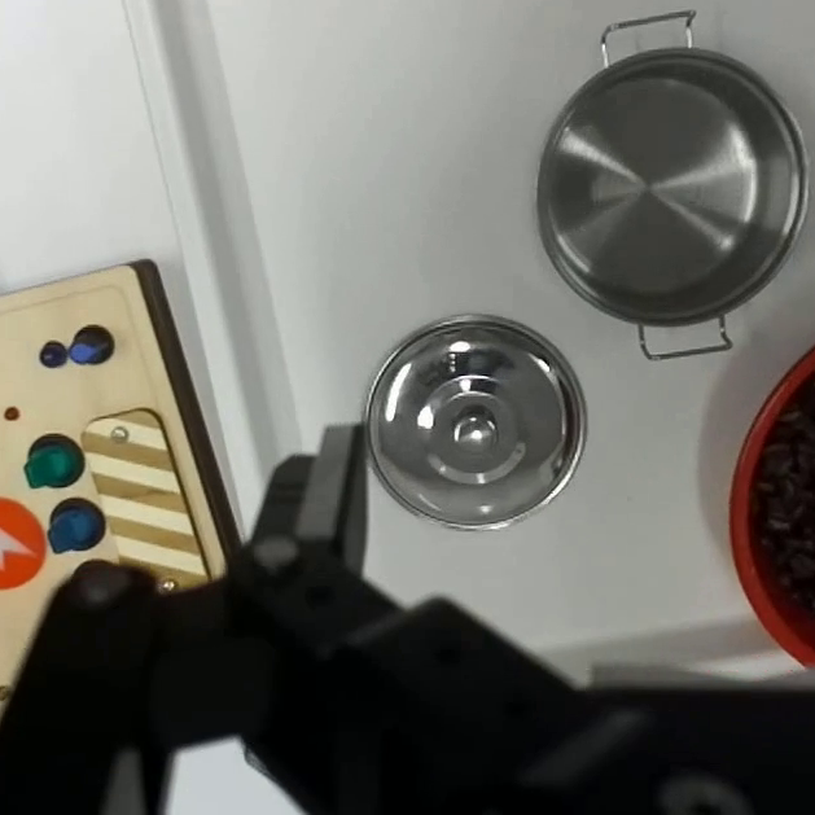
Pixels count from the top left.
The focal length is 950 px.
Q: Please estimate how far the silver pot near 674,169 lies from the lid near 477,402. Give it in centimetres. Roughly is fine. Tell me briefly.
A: The Euclidean distance from the silver pot near 674,169 to the lid near 477,402 measures 12 cm.
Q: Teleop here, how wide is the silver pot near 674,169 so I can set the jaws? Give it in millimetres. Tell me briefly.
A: The silver pot near 674,169 measures 101 mm across.
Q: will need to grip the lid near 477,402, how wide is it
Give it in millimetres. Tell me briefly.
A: To fit around the lid near 477,402, the fingers should spread 91 mm.
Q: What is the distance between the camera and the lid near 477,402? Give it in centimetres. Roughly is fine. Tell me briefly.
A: The lid near 477,402 sits 40 cm from the camera.
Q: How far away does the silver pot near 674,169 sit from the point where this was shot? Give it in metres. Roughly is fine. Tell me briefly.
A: The distance from the camera to the silver pot near 674,169 is 0.37 m.
